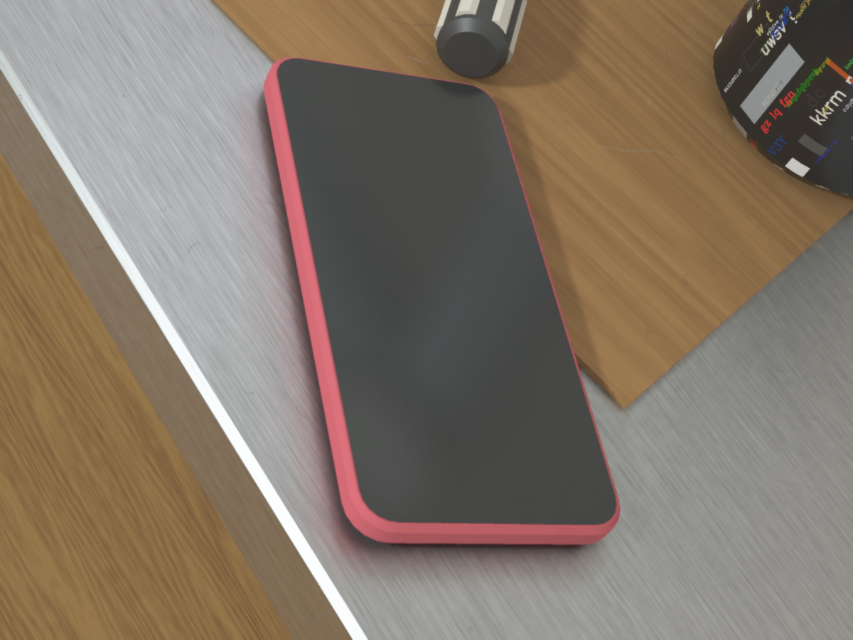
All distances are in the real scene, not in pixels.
The spot at pixel (435, 184) lies at a distance from the spot at pixel (257, 84) of about 6.1cm.
The camera depth at the phone @ (433, 313) is 40.4cm.
The camera depth at the spot at pixel (667, 298) is 45.8cm.
The camera sees the spot at pixel (257, 84) at a depth of 44.5cm.
From the viewpoint of this photo, the spot at pixel (435, 184) is 43.4cm away.
